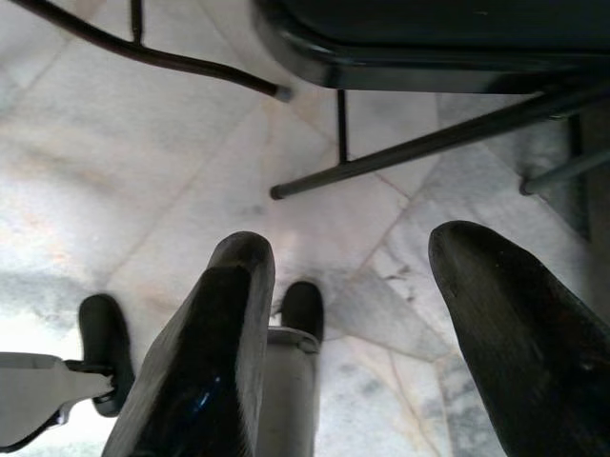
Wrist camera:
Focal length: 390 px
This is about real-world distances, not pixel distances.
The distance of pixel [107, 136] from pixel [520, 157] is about 28in.
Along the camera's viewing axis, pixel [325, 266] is 26in out.
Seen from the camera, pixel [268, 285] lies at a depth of 4in.
